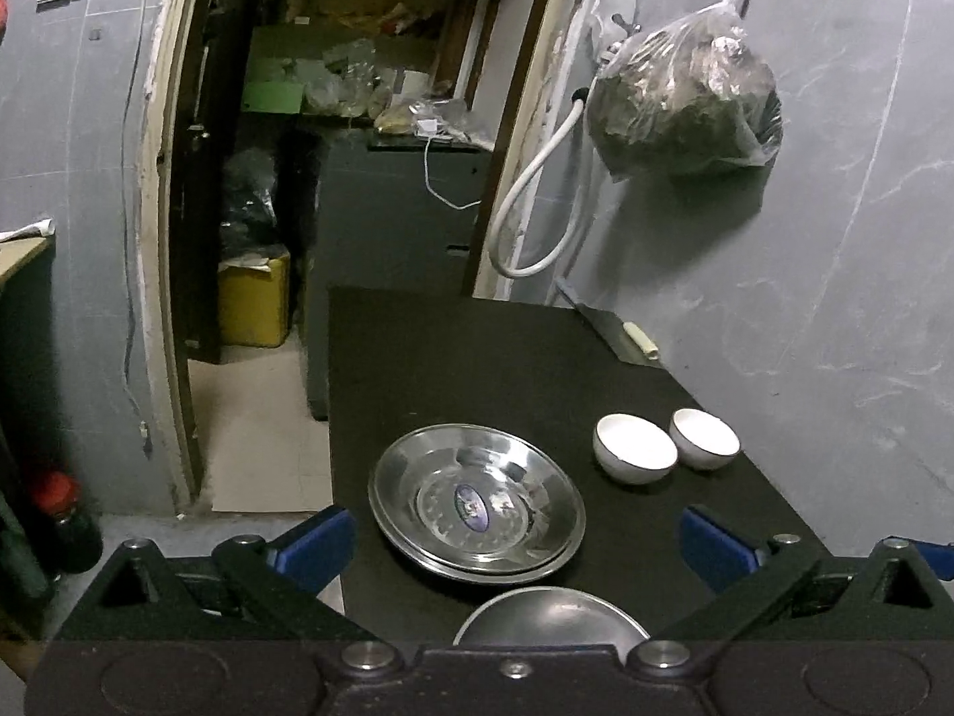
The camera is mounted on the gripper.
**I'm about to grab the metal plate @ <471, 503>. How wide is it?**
The metal plate @ <471, 503>: about 16.3 cm.

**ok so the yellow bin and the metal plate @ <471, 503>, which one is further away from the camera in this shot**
The yellow bin, by depth.

